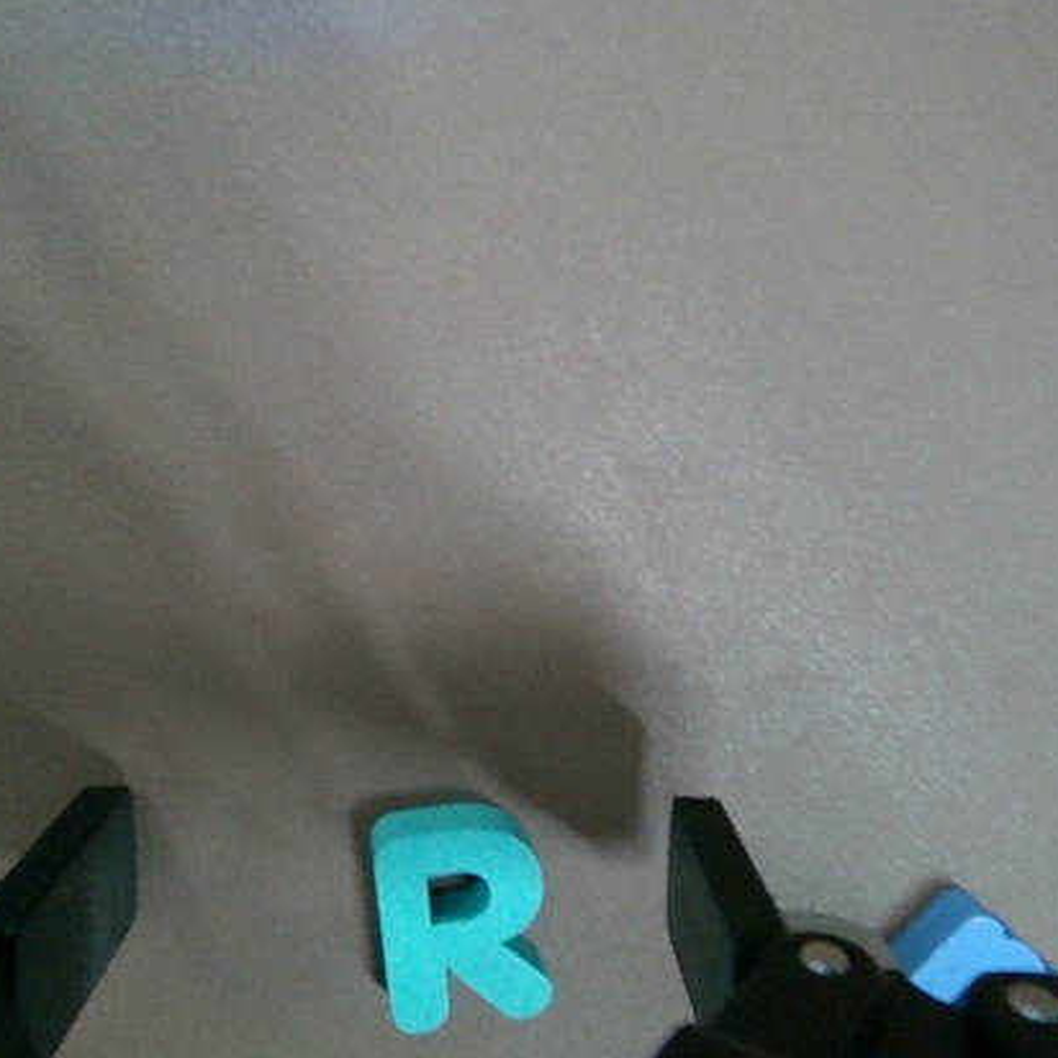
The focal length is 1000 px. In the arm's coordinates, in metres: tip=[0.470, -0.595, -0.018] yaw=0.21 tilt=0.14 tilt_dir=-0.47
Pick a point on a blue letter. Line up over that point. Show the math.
Blue letter: pixel (460, 928)
Spot straight below the gripper: (402, 852)
Gap right in the picture ≈ 0.007 m
Gap up in the picture ≈ -0.004 m
Picture right, in the arm's axes = (cos(yaw), sin(yaw)) = (cos(0.21), sin(0.21)) = (0.978, 0.208)
Picture up, in the arm's axes = (-sin(yaw), cos(yaw)) = (-0.208, 0.978)
Move = gap right * picture right + gap up * picture up = 0.007 * (0.978, 0.208) + (-0.004) * (-0.208, 0.978) = (0.008, -0.002) m
Target = tip + move = (0.470, -0.595) + (0.008, -0.002) = (0.478, -0.597) m
Length of the move = sqrt(0.008^2 + (-0.002)^2) = 0.008 m
Lined up before moving (within 0.02 m)? 0.008 < 0.02, so yes
